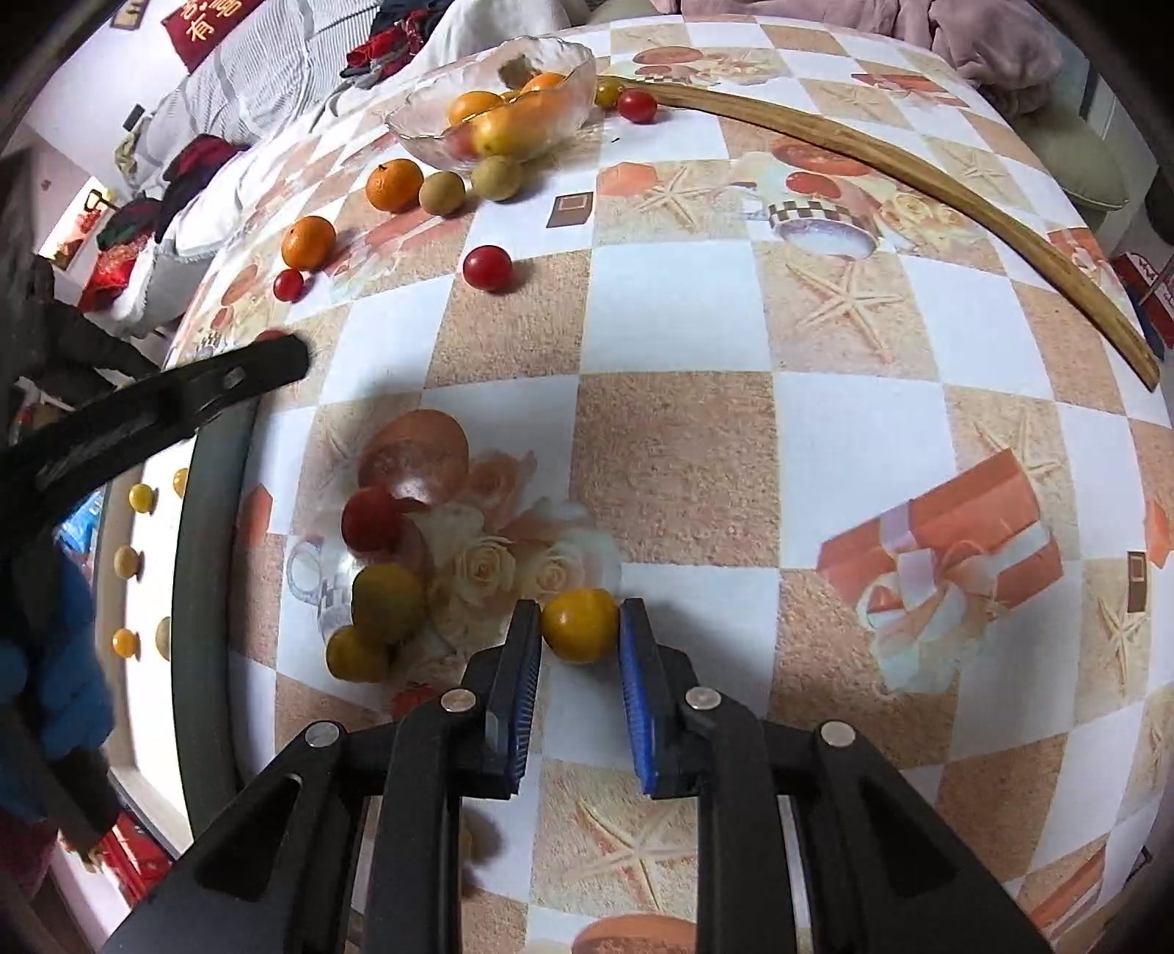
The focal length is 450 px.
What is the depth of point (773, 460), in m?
0.129
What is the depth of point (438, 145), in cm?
17.2
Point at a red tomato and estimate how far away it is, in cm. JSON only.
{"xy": [486, 266], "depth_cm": 16.3}
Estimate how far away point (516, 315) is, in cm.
16.9
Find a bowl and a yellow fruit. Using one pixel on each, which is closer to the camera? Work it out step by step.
Bowl: at (527, 127), depth ≈ 16.6 cm
Yellow fruit: at (580, 621), depth ≈ 10.8 cm
Depths: 10.8 < 16.6
Answer: yellow fruit
